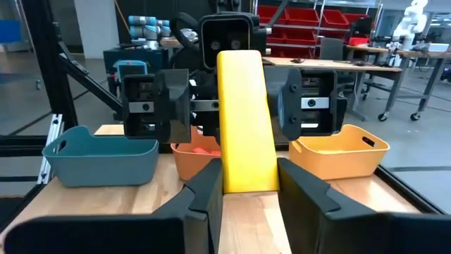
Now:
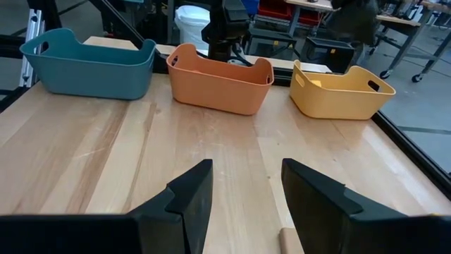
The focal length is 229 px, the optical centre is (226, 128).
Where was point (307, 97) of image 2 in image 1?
[306, 162]
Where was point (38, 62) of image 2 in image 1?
[57, 162]
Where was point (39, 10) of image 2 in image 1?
[60, 114]
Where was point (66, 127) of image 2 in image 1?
hidden
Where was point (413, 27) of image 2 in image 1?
[396, 73]
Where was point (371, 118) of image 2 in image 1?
[374, 173]
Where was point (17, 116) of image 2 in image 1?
[34, 215]
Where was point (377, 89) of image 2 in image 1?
[372, 144]
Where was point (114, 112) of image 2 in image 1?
[125, 199]
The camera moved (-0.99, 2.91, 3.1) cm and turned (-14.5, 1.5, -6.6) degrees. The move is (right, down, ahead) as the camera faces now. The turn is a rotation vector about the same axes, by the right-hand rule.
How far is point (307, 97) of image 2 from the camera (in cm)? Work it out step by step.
Match in image 1: (306, 162)
Lens distortion: small
With the camera's turn undone = (306, 162) rotated by (14.5, -1.5, 6.6) degrees = (298, 112)
Parallax in y = 112 - 97 = 15 px
Pixels from centre = 112 - 128 = -16 px
Depth = (focal length · move down - pixels from centre · move ahead) / parallax = (229 · 2.91 - (-16) · 3.1) / 15 = (666.39 - (-49.6)) / 15 = 715.99 / 15 = 47.7 cm
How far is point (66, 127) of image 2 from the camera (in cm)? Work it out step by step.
Match in image 1: hidden, so can't triangulate
Depth by eye ≈ 35.5 cm
